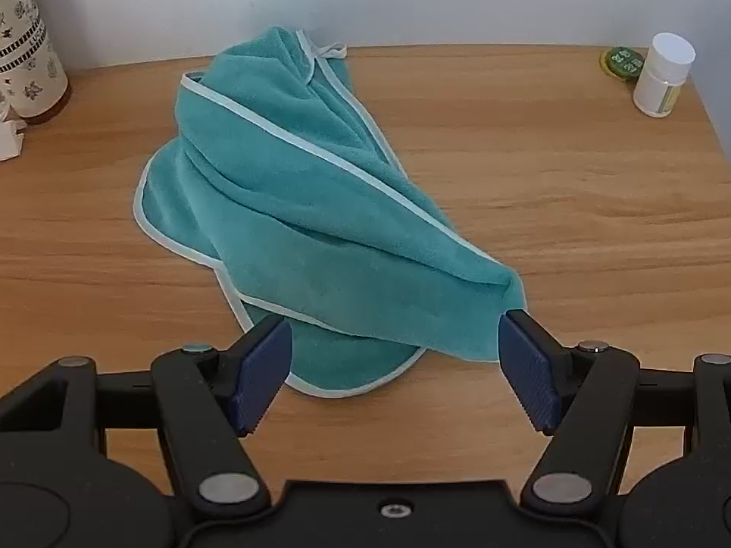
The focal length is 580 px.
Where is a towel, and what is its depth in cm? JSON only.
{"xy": [320, 224], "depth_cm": 39.2}
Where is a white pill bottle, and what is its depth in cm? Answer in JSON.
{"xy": [664, 76], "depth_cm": 43.5}
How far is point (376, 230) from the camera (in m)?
0.39
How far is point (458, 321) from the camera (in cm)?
36.7
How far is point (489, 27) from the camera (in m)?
0.52
